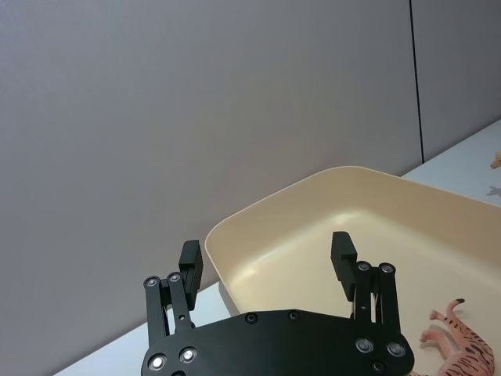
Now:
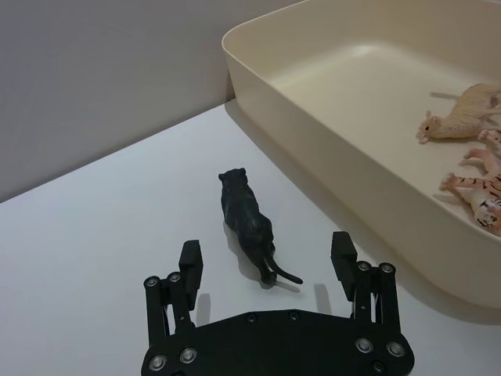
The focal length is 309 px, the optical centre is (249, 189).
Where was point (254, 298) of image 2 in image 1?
out of view
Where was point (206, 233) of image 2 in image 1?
out of view
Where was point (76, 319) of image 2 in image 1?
out of view
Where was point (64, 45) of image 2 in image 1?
[55, 266]
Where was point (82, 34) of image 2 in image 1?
[70, 255]
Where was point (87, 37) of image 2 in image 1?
[74, 257]
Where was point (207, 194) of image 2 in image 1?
out of view
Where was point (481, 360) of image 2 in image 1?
out of view
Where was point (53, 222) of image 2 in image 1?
out of view
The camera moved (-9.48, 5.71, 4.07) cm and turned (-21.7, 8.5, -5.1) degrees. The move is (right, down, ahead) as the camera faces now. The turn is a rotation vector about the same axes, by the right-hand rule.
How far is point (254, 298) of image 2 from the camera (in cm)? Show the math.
In image 1: out of view, so can't triangulate
Depth by eye ~ 22.5 cm
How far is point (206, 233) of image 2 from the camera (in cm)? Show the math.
In image 1: out of view, so can't triangulate
Depth by eye ~ 26.4 cm
